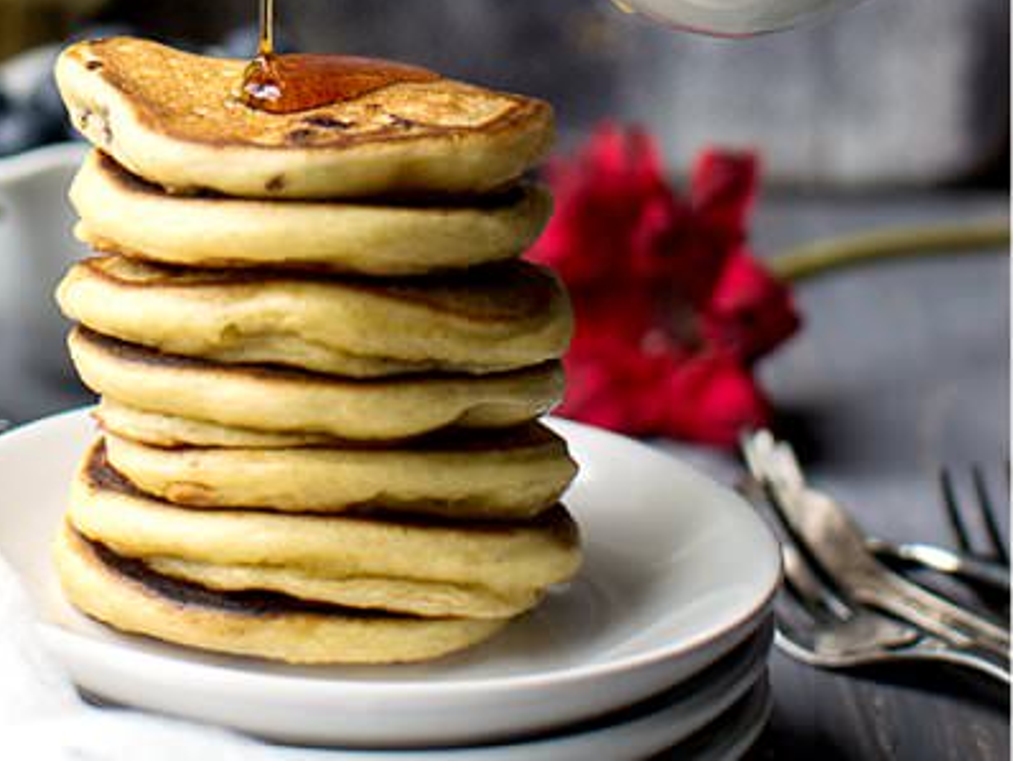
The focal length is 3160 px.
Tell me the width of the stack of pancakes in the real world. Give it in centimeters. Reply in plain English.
Side to side, the width of the stack of pancakes is about 10.5 centimeters.

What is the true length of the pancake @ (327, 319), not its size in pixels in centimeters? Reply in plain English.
The actual length of the pancake @ (327, 319) is close to 8.8 centimeters.

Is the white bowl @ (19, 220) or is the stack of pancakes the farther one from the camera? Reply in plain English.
Ranking the white bowl @ (19, 220) and the stack of pancakes by depth, the farther comes out as the white bowl.

